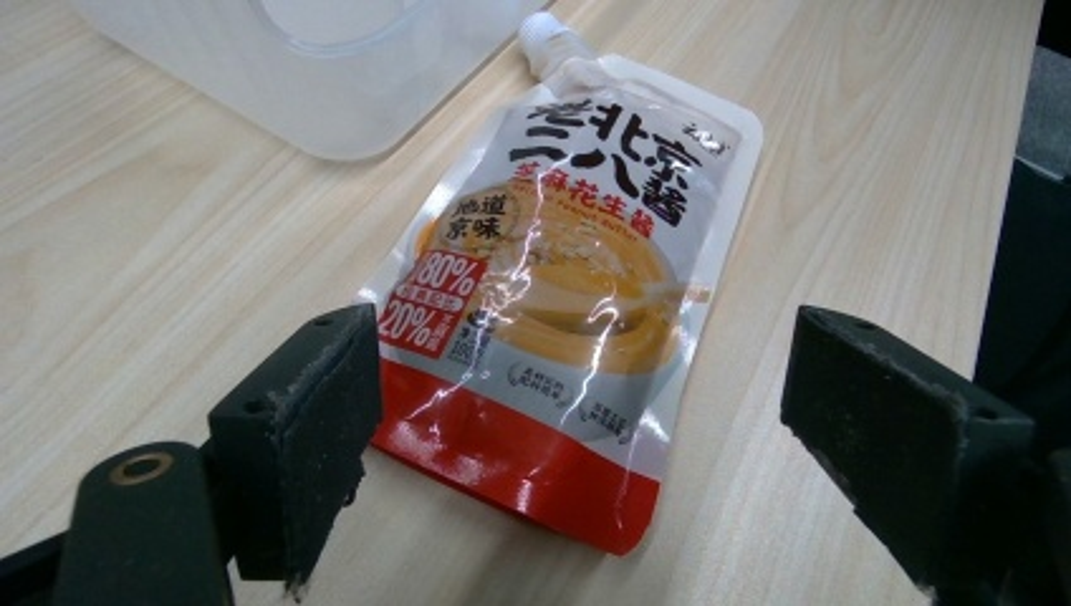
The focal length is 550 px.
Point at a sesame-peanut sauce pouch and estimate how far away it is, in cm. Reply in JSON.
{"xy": [541, 286], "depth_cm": 14.5}
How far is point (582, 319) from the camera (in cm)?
14.3
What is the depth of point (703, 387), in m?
0.16
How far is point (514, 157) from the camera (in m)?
0.17
